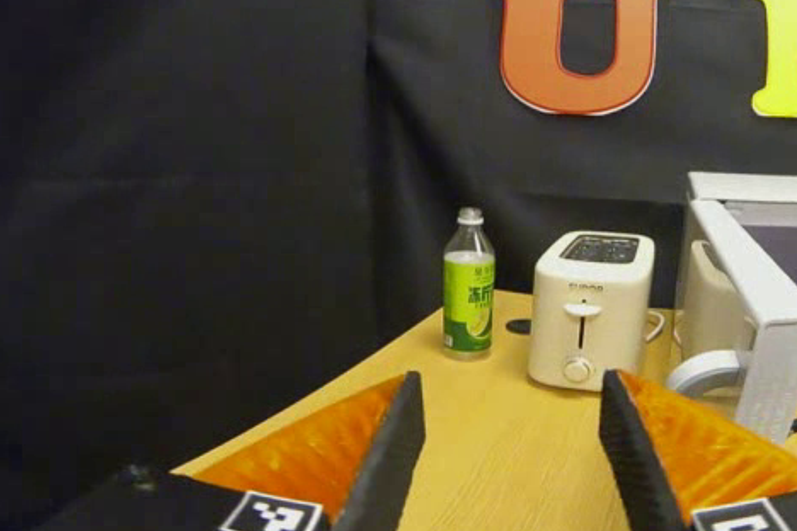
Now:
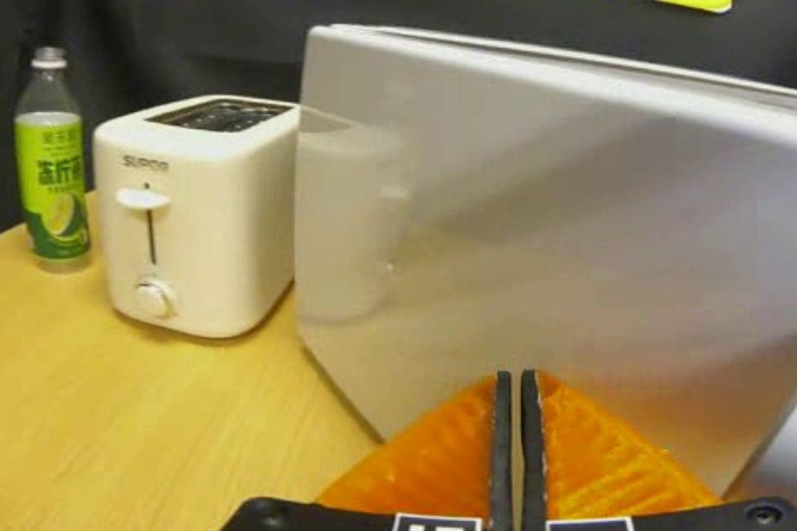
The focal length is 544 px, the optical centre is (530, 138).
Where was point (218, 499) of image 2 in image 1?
hidden
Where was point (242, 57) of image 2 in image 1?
[563, 194]
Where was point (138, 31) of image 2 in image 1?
[473, 177]
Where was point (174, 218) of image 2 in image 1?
[599, 320]
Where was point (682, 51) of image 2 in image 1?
out of view
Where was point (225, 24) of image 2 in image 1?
[547, 166]
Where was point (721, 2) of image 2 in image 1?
out of view
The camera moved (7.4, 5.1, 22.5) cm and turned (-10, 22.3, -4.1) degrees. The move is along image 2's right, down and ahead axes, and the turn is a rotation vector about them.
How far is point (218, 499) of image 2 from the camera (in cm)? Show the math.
Same point in image 1: hidden, so can't triangulate
Estimated depth ~ 16.5 cm
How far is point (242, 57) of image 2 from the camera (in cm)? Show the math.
Same point in image 1: (563, 194)
Lens distortion: too large to triangulate
Estimated depth ~ 59.5 cm
